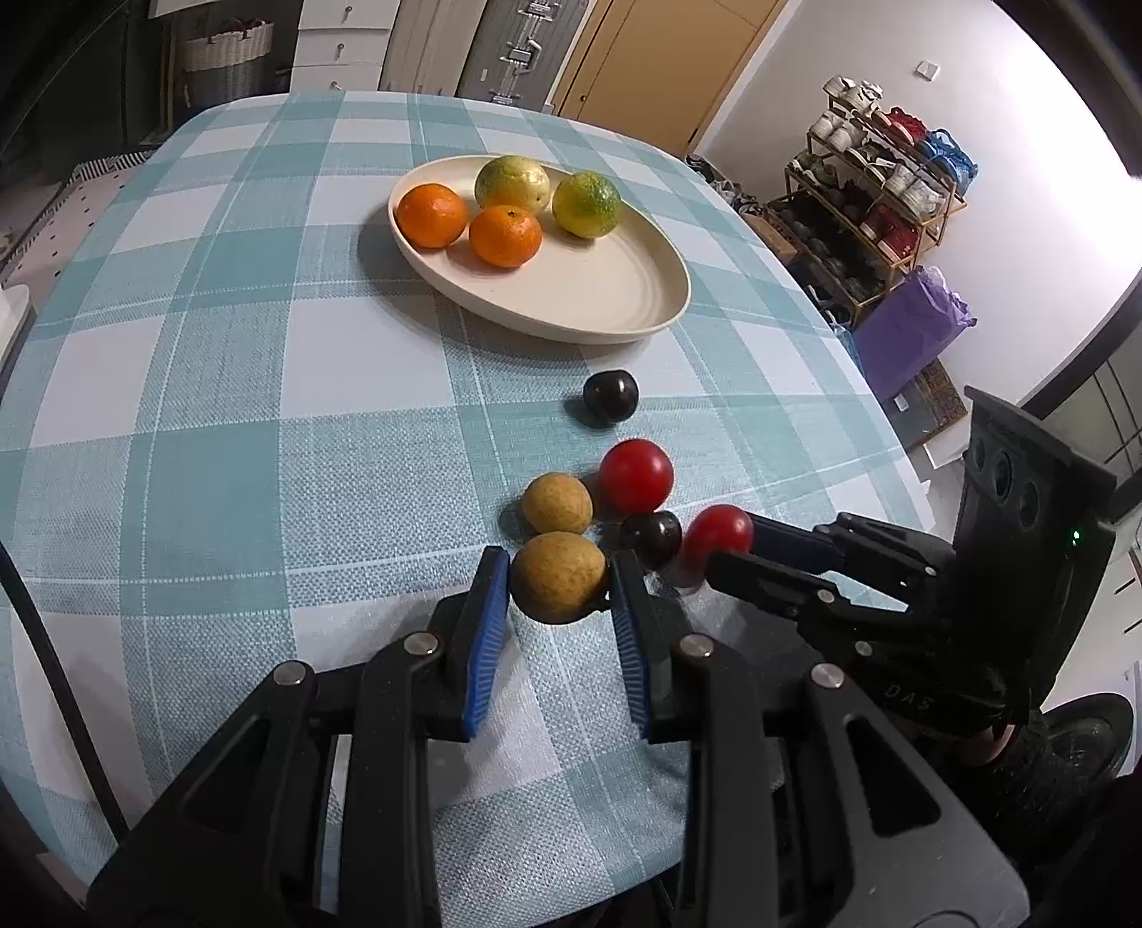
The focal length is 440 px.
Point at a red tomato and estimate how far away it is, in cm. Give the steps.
Pixel: (636, 472)
Edges: (609, 503), (662, 450)
Apparent size = sqrt((662 - 609)**2 + (503 - 450)**2) = 75 px
Actual size ~ 3.0 cm
Depth = focal length * actual size / apparent size = 440 * 3.0 / 75 = 17.6 cm
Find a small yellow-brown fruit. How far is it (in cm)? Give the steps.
Pixel: (557, 504)
Edges: (521, 502), (591, 503)
Apparent size = sqrt((591 - 521)**2 + (503 - 502)**2) = 70 px
Actual size ~ 2.5 cm
Depth = focal length * actual size / apparent size = 440 * 2.5 / 70 = 15.7 cm
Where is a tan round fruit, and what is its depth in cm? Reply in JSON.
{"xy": [557, 572], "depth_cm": 11.3}
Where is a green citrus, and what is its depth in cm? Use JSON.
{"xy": [513, 178], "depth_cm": 23.2}
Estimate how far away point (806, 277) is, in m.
1.490
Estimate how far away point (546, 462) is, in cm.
18.8
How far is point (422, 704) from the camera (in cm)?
6.7
